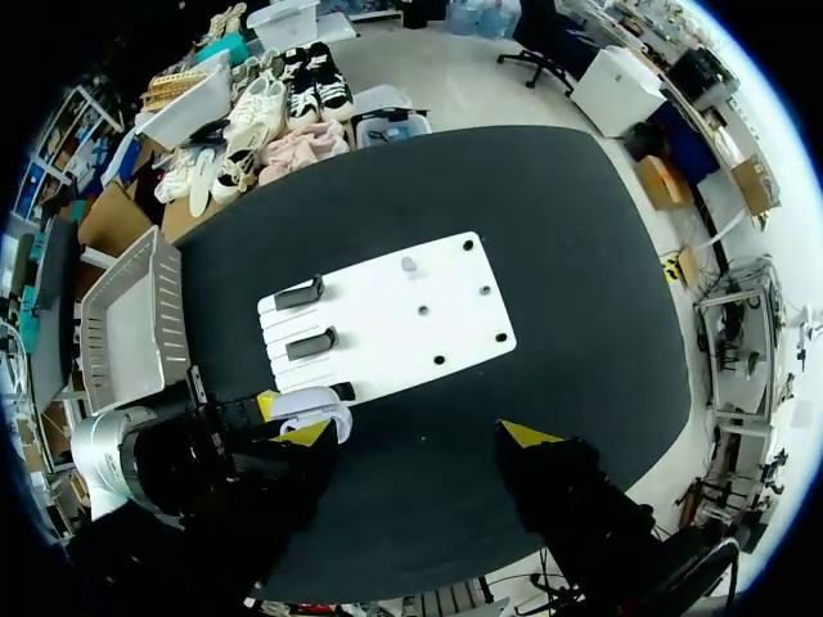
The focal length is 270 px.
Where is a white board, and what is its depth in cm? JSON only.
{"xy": [409, 307], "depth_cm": 31.8}
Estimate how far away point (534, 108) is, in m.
1.282
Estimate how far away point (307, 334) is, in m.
0.309
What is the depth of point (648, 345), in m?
0.343
